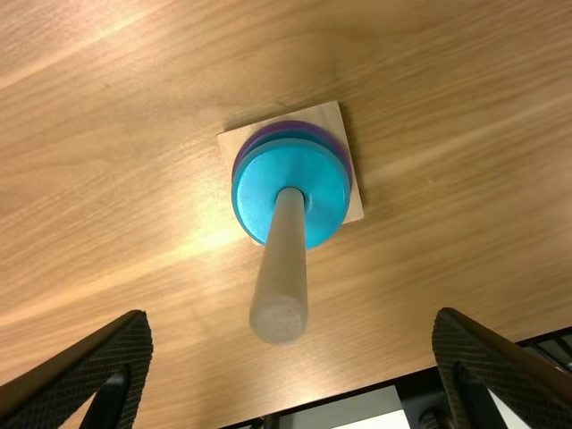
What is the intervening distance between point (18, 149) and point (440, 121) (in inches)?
12.18

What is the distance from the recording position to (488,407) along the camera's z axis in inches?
2.51

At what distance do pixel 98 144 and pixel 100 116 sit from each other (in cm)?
2.0

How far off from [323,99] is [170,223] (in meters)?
0.149

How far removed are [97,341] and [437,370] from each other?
1.067ft

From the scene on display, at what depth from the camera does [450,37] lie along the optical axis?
229mm

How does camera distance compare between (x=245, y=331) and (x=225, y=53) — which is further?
(x=245, y=331)

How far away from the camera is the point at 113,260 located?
0.285 metres

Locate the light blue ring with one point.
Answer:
(314, 192)

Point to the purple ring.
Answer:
(288,125)

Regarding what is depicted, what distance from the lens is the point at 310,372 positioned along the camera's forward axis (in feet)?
1.030

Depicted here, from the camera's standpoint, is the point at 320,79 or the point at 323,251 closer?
the point at 320,79

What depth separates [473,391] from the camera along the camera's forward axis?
68 mm

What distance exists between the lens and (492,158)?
0.252 m

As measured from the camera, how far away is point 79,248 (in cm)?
28.2

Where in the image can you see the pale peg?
[284,268]

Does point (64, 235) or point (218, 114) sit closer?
point (218, 114)

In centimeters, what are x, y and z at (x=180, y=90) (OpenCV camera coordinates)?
(-7.6, -8.5, 24.3)

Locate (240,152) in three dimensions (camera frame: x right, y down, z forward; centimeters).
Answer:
(-3.0, -3.8, 22.1)

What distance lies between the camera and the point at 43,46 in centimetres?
23.6
